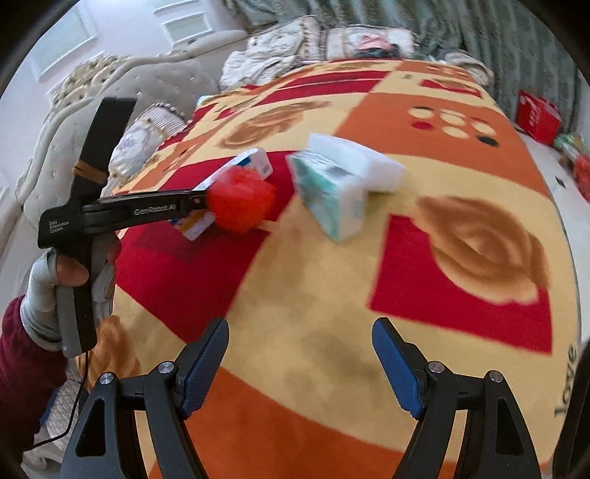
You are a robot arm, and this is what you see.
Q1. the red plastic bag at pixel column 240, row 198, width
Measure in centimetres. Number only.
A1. 5.7

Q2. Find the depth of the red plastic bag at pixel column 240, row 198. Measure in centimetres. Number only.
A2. 18.1

